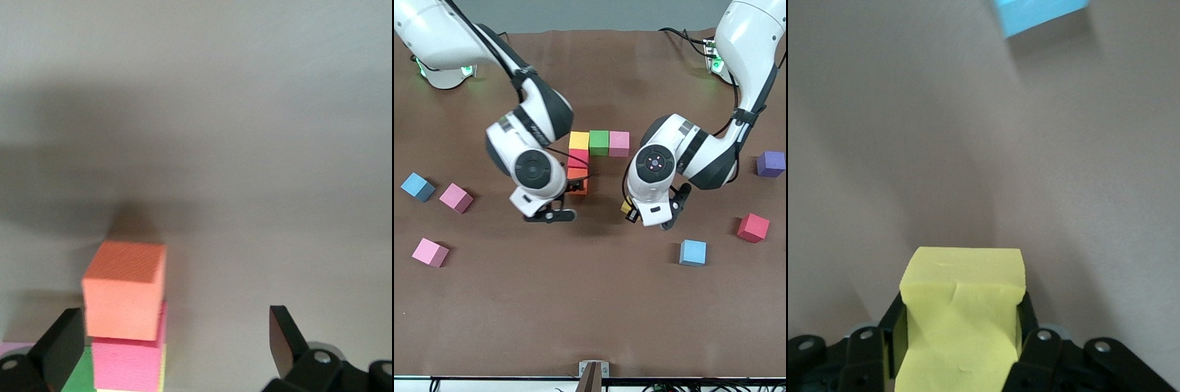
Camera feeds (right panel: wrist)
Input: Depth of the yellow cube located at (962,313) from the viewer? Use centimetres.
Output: 14.7 centimetres
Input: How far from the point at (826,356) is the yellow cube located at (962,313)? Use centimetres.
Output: 5.9 centimetres
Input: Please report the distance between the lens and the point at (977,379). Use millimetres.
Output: 150 millimetres
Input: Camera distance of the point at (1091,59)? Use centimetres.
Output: 23.1 centimetres
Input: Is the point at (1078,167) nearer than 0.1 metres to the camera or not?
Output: No
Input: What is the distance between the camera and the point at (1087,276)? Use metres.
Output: 0.260 metres
